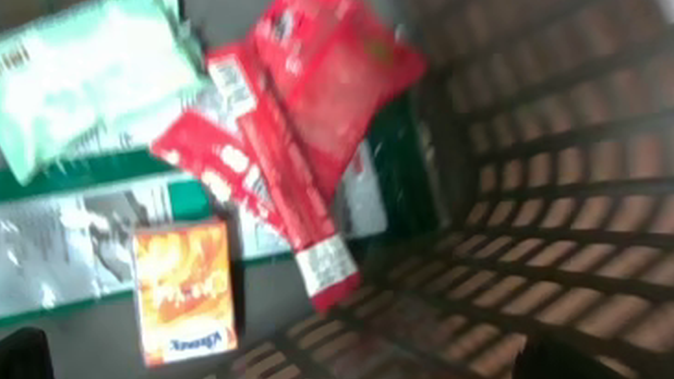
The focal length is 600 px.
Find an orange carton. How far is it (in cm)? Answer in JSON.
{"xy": [183, 254], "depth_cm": 32.1}
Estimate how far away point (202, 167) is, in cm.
34.9
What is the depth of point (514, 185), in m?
0.367
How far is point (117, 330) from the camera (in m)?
0.345
